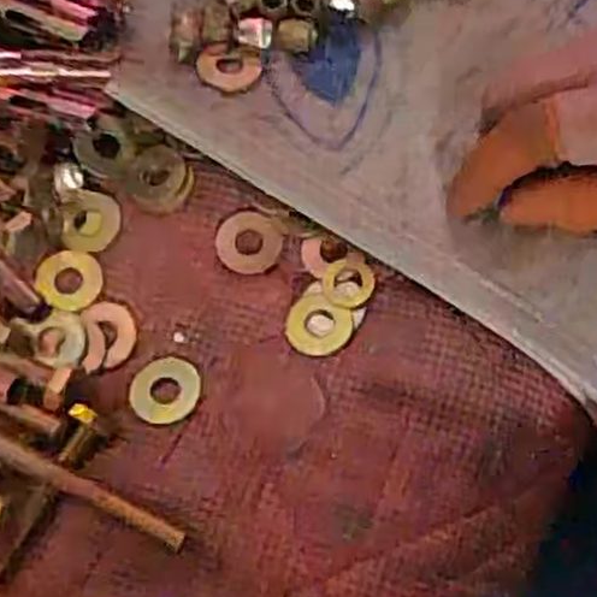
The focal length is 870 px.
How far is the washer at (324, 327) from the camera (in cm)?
31.8
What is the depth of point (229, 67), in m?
0.337
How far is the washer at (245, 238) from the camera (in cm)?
33.0
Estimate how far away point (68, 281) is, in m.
0.321
